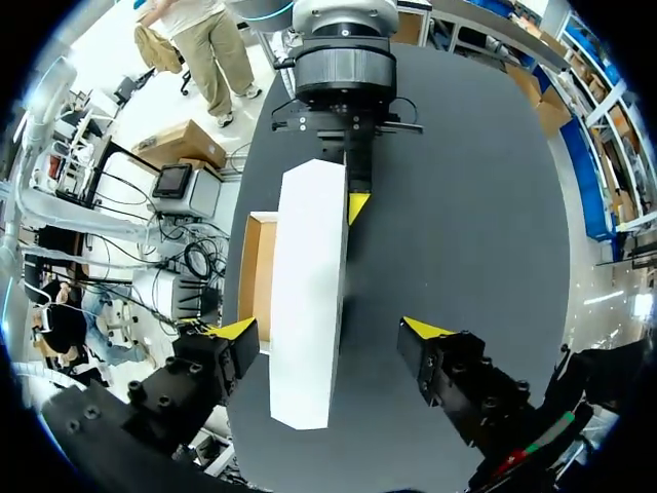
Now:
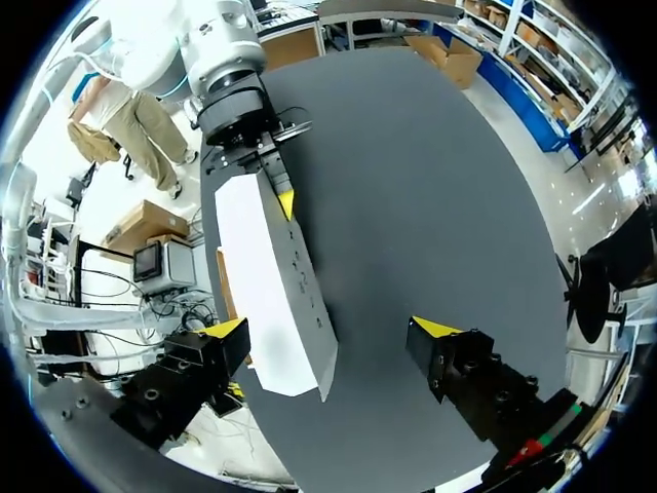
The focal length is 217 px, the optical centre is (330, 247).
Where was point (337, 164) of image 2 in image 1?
[413, 174]
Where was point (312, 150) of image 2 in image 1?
[393, 146]
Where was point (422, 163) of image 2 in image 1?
[494, 212]
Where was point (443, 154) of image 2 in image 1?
[516, 212]
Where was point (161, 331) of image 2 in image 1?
[162, 252]
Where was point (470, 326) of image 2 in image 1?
hidden
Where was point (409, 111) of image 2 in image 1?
[500, 150]
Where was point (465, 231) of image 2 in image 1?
[502, 299]
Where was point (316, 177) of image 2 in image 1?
[387, 177]
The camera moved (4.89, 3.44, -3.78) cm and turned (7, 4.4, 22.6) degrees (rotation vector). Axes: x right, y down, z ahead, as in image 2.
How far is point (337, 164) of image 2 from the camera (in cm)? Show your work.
In image 1: (413, 174)
Lens distortion: too large to triangulate
Depth: about 37.1 cm
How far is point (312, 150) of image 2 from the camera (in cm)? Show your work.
In image 1: (393, 146)
Lens distortion: too large to triangulate
Depth: about 38.4 cm
